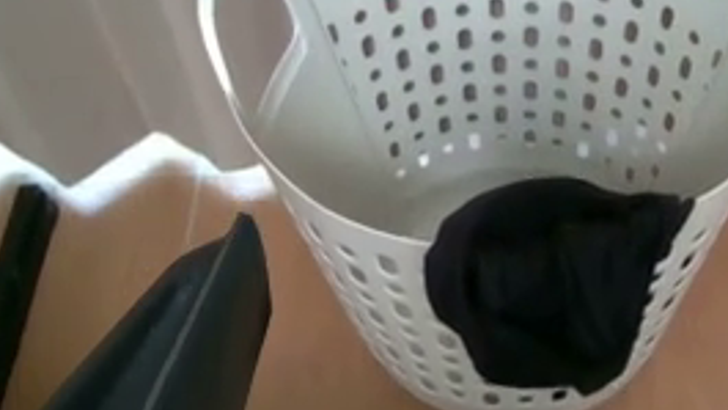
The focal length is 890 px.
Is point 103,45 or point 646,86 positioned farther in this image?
point 103,45

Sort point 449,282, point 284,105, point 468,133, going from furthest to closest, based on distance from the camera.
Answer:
point 468,133 > point 284,105 > point 449,282

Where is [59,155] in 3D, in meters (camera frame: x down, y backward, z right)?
(-0.052, -1.089, -0.335)

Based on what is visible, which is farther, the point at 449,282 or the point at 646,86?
the point at 646,86

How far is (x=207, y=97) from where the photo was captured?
1007 mm

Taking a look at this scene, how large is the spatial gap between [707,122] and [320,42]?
35.3 centimetres

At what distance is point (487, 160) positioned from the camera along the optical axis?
992 millimetres

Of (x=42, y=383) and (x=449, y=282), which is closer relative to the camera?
(x=449, y=282)

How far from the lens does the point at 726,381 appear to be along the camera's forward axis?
843 mm

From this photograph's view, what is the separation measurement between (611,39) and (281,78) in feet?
1.042

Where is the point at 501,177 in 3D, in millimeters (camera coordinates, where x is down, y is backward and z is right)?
(-31, -1001, 157)

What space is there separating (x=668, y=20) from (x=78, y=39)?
62.2 cm

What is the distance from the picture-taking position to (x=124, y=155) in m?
1.152

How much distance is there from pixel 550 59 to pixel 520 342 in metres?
0.414

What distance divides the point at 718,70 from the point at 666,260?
9.39 inches

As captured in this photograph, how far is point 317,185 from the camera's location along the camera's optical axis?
0.837 m

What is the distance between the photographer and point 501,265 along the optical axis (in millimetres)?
578

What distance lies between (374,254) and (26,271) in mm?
562

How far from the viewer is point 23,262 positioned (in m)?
1.059

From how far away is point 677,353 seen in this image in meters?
0.873

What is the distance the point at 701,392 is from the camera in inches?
33.10

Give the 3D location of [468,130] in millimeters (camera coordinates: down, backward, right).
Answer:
(-80, -968, 115)

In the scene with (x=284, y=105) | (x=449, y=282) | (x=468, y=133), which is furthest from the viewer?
(x=468, y=133)
